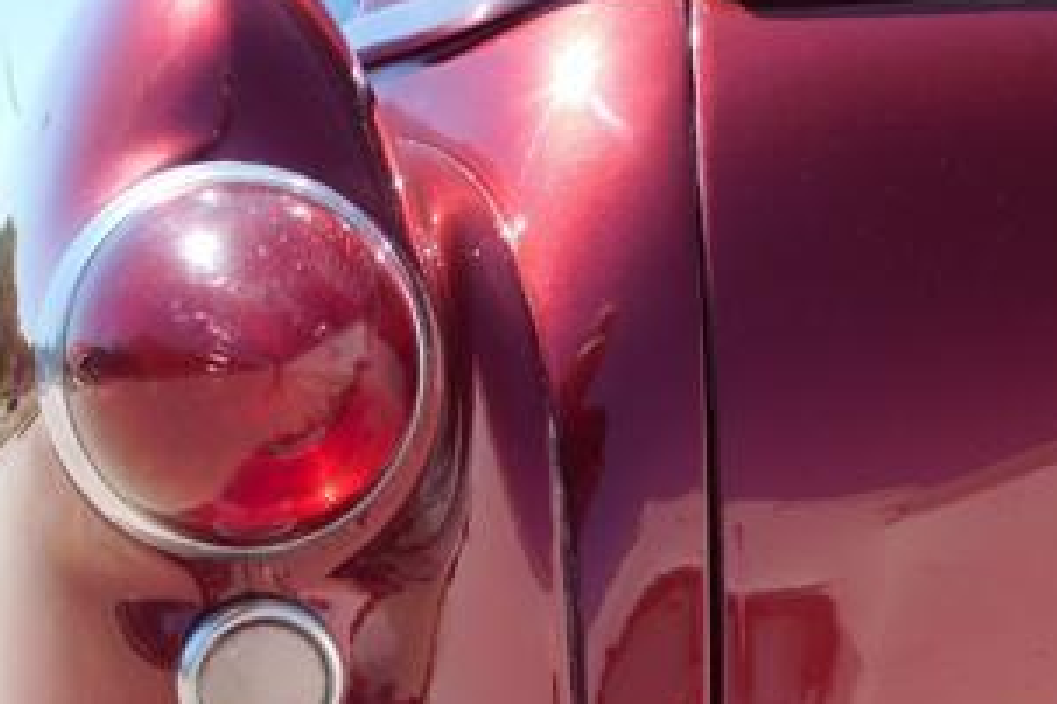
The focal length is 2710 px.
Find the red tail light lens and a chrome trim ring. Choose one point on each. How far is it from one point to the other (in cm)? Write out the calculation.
Red tail light lens: at (232, 359), depth ≈ 80.0 cm
Chrome trim ring: at (61, 348), depth ≈ 81.8 cm
Offset in the image plane ≈ 5.3 cm
Depth offset = 81.8 - 80.0 = 1.8 cm
Straight-line distance = sqrt(offset in the image plane^2 + depth offset^2) = sqrt(5.3^2 + 1.8^2) = 5.6 cm
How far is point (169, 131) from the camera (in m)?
0.839
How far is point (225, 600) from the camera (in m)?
0.838
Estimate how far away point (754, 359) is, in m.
0.854
